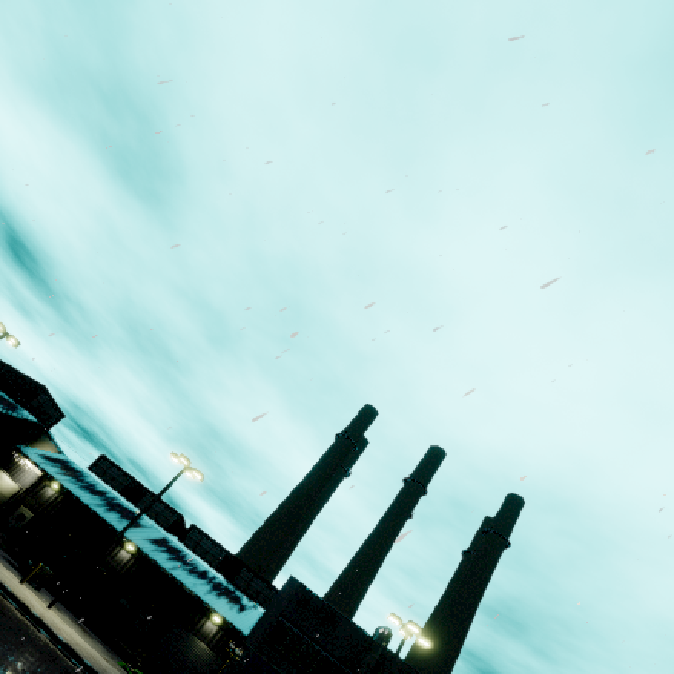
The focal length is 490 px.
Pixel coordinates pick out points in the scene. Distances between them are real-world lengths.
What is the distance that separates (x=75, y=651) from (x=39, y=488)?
28397 mm

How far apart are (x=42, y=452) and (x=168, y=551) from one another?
14.4 m

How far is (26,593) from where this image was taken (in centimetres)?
2219

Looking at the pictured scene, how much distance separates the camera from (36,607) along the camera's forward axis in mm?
20625

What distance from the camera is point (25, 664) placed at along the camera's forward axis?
41.8 feet

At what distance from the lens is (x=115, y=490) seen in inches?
1781

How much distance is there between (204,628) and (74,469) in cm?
1794

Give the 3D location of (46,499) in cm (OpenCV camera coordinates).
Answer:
(-2540, 1453, 4111)

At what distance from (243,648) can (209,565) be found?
1385 centimetres

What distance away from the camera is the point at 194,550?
42.4m

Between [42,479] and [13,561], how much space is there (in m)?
11.8

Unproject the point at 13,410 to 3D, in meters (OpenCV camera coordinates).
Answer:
(-25.42, 6.11, 37.69)

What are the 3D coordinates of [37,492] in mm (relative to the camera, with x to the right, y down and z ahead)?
(-26394, 13965, 41485)

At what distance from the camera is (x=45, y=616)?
20.3 meters

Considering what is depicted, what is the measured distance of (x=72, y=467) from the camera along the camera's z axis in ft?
137

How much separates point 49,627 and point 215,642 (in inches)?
801

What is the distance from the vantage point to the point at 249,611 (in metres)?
35.1

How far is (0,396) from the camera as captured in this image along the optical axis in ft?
129

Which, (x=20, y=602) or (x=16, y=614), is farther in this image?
(x=20, y=602)
